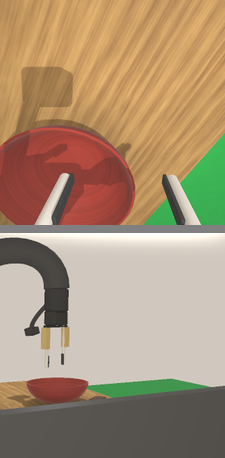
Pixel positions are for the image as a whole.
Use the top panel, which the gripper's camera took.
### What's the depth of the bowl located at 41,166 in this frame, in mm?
217 millimetres

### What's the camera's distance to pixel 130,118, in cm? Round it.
19 centimetres

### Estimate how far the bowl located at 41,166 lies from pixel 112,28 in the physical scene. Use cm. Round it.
22 centimetres

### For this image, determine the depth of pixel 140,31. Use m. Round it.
0.16 metres

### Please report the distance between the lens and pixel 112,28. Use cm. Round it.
16 centimetres

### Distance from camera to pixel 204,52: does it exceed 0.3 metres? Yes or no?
no

